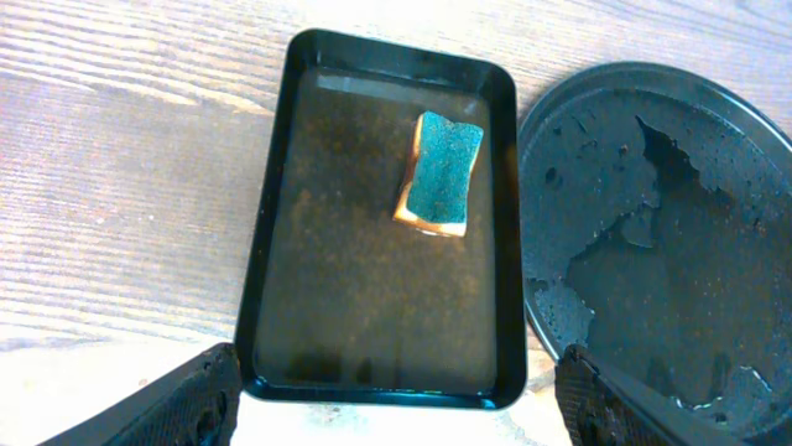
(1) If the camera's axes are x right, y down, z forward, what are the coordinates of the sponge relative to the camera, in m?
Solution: (0.038, -0.065, 0.319)
